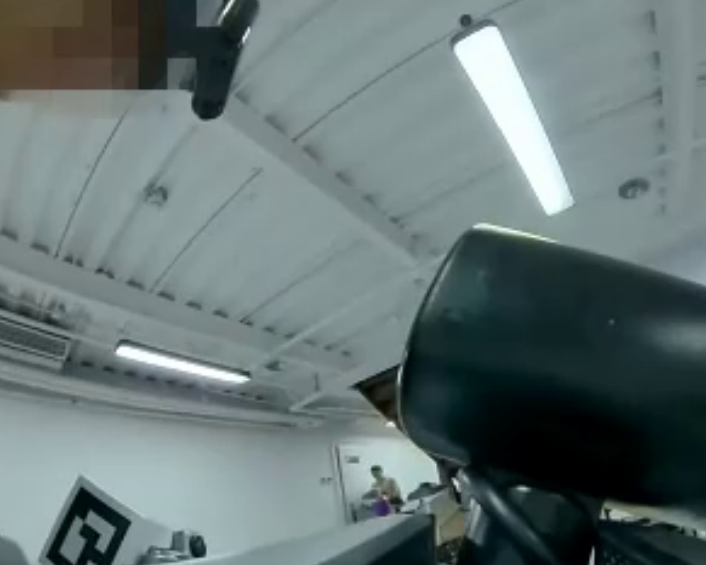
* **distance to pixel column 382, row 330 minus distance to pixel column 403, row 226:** 1.2 metres.
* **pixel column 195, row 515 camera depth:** 3.9 metres.
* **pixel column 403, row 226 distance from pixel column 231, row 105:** 1.3 metres.
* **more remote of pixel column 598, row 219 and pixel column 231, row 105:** Pixel column 598, row 219.
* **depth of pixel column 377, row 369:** 4.0 metres.
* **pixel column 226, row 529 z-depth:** 4.1 metres.
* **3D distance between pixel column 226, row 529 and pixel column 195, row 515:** 0.4 metres.
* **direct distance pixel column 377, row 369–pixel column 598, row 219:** 2.7 metres.
